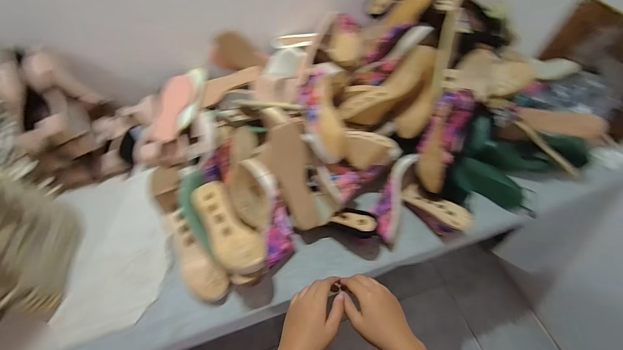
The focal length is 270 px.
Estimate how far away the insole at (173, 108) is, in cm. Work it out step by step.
Opposite edges: (183, 74), (163, 142)
Physical size ≈ 19.9 cm
Size in the image = √((183 − 163)² + (142 − 74)²) = 71 px
Distance = focal length × physical size / size in the image = 270 × 19.9 / 71 = 75.7 cm
